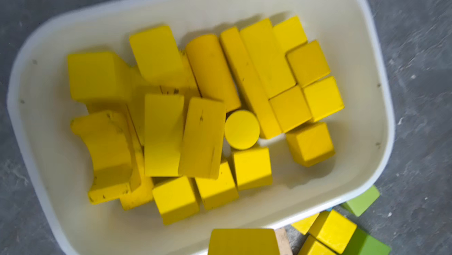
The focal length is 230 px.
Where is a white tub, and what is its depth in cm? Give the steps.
Location: (121, 246)
Opposite edges: (26, 168), (384, 70)
Size in the image = √((384 - 26)² + (168 - 70)²) = 371 px
Physical size ≈ 24.6 cm
Depth = focal length · physical size / size in the image = 230 · 24.6 / 371 = 15.3 cm
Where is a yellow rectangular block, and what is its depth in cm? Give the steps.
Location: (263, 46)
Opposite edges: (254, 64), (283, 51)
Size in the image = √((283 - 254)² + (64 - 51)²) = 32 px
Physical size ≈ 2.7 cm
Depth = focal length · physical size / size in the image = 230 · 2.7 / 32 = 19.4 cm
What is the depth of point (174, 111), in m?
0.18
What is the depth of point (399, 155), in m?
0.25
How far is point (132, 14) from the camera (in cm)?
14.8
